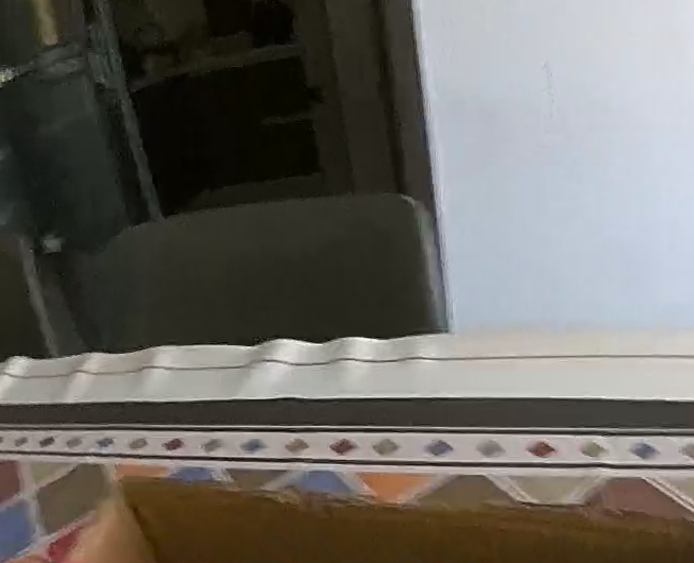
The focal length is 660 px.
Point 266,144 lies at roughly 3.34 m from the camera.
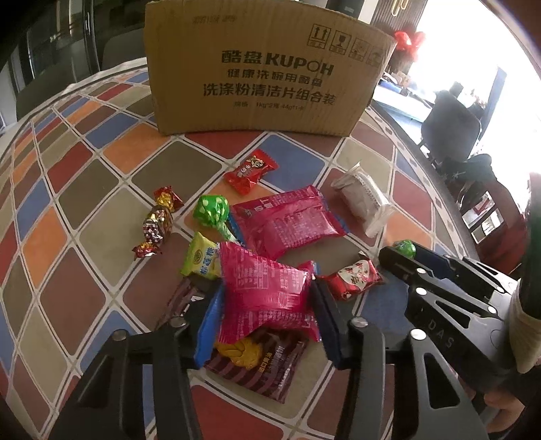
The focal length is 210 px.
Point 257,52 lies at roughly 0.13 m from the camera.
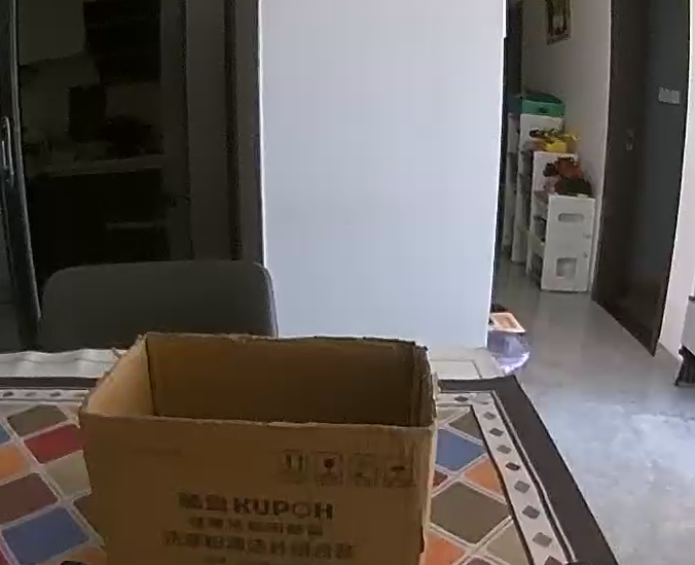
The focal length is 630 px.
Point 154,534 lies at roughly 0.40 m from the camera.
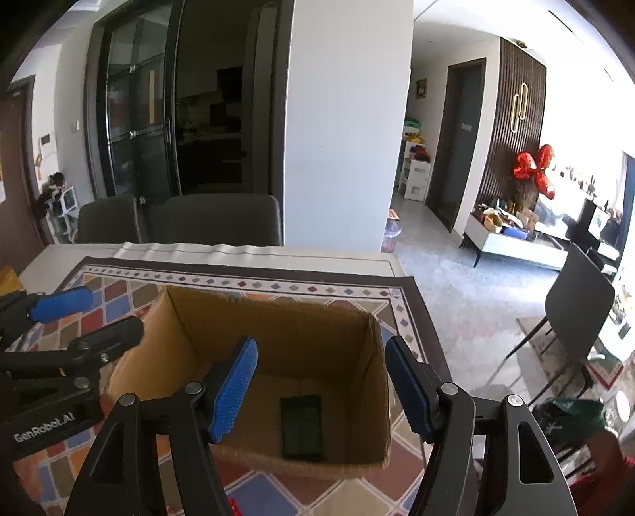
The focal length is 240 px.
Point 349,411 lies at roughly 0.27 m from the camera.
